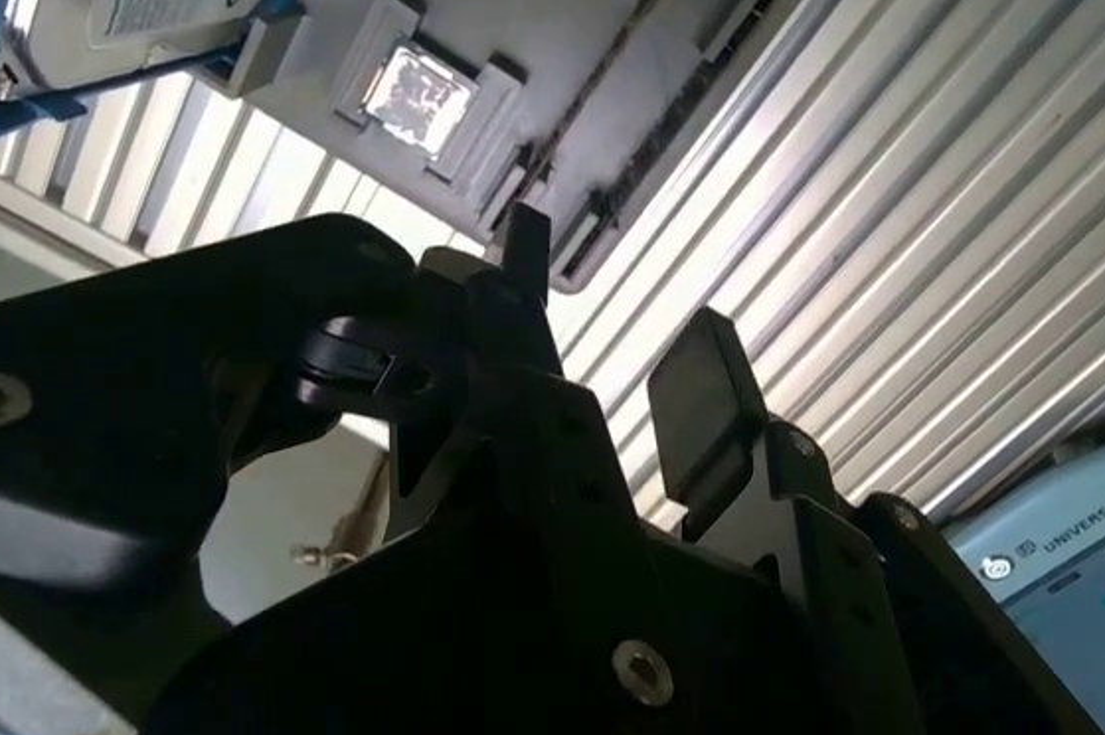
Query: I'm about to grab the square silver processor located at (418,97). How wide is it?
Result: 4 cm or so.
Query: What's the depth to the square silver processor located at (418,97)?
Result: Maybe 31 cm.
